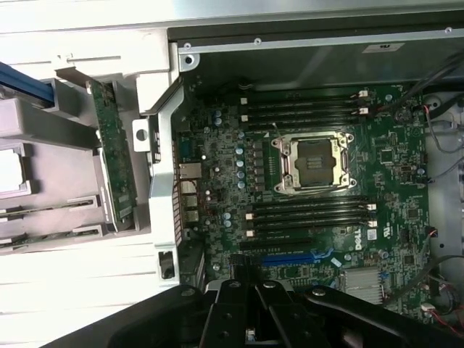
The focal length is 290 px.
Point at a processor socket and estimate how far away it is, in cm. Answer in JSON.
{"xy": [315, 161], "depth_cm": 35.0}
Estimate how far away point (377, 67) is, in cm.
29.5
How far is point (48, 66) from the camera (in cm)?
36.7
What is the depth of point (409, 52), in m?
0.26
